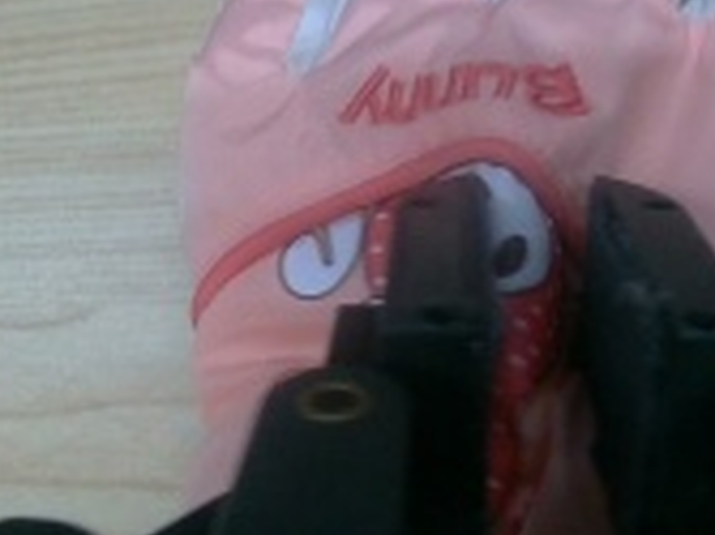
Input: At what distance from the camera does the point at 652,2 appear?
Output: Around 125 millimetres
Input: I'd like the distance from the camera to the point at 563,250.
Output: Around 109 millimetres
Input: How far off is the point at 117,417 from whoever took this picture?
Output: Around 152 millimetres
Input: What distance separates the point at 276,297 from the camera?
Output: Around 119 millimetres
